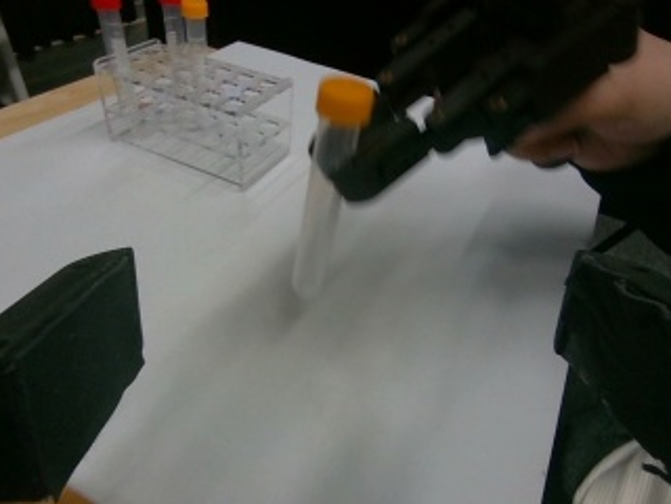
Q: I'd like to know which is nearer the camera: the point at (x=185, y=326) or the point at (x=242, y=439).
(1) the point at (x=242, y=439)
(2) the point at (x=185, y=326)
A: (1)
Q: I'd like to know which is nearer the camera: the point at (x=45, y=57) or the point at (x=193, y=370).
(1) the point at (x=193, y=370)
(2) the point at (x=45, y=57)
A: (1)
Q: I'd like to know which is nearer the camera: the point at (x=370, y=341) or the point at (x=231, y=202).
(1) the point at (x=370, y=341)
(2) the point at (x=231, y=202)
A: (1)
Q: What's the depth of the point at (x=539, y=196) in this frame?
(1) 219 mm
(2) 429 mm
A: (2)
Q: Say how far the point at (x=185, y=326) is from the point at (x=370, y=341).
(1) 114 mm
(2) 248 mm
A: (1)
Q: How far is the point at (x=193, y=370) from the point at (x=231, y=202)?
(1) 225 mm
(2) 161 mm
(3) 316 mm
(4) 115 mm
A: (2)
